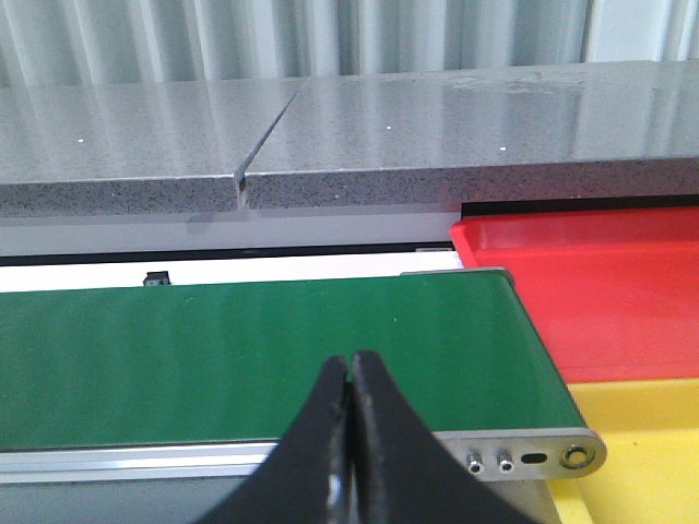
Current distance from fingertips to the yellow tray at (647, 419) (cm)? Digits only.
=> 29.2
